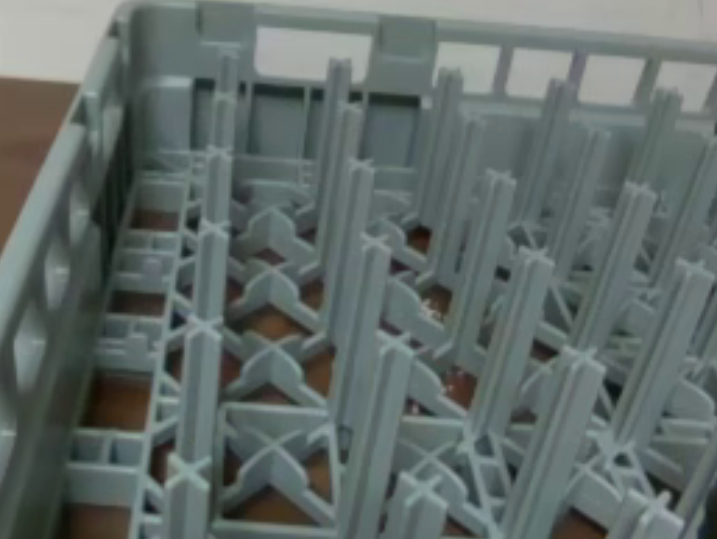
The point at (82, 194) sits 31.4 cm from the camera.
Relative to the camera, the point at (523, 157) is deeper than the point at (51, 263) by 20.8 cm.
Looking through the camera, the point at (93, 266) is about 34.1 cm away.
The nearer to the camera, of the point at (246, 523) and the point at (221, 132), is the point at (246, 523).
